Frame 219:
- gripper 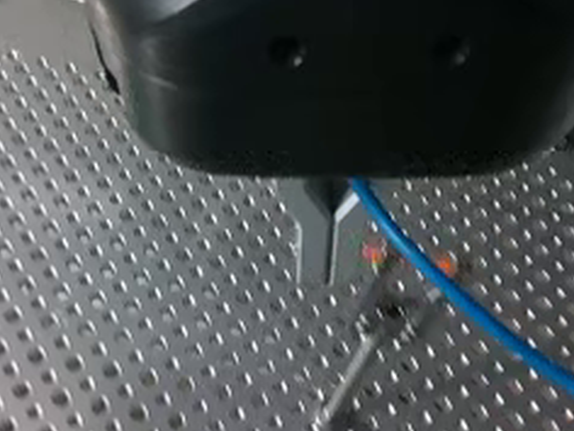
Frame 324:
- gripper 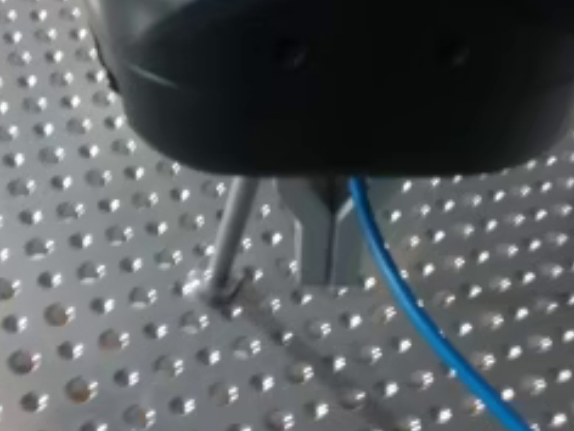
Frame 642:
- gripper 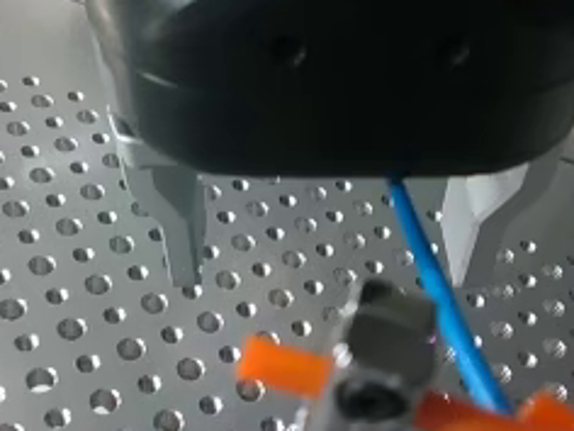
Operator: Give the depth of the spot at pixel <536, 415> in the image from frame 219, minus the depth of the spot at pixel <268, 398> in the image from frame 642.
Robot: 18.0 centimetres.
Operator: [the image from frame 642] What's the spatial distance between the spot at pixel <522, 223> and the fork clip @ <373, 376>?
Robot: 28.9 centimetres.
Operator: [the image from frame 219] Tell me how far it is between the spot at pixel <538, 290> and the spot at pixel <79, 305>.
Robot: 27.5 centimetres.
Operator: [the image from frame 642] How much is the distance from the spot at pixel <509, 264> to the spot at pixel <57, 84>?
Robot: 20.3 centimetres.
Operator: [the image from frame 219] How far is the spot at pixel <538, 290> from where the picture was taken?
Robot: 45.8 centimetres.
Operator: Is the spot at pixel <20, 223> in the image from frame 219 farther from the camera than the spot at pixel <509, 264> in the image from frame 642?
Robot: Yes.
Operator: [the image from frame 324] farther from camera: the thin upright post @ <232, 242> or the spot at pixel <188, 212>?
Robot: The spot at pixel <188, 212>.
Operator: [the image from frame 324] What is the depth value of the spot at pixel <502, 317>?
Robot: 29.0 centimetres.
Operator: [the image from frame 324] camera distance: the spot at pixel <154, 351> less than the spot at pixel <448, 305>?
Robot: Yes.
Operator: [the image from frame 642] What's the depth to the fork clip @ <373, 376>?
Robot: 4.4 centimetres.
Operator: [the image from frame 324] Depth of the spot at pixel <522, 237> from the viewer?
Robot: 32.1 centimetres.
